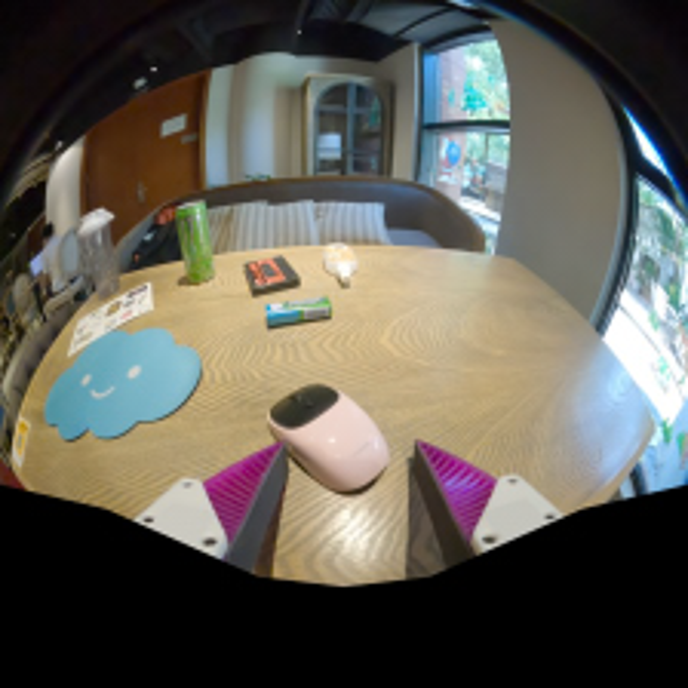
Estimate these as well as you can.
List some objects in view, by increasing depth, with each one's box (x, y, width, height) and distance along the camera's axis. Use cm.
- pink computer mouse: [267, 384, 123, 107]; 17.7 cm
- green can: [175, 200, 40, 83]; 36.3 cm
- black red box: [243, 255, 58, 40]; 41.8 cm
- clear light bulb: [322, 243, 34, 46]; 44.9 cm
- striped cushion: [230, 200, 89, 52]; 111.1 cm
- striped cushion: [316, 203, 74, 43]; 117.0 cm
- striped cushion: [206, 200, 61, 55]; 121.6 cm
- brown sofa: [117, 175, 368, 95]; 135.2 cm

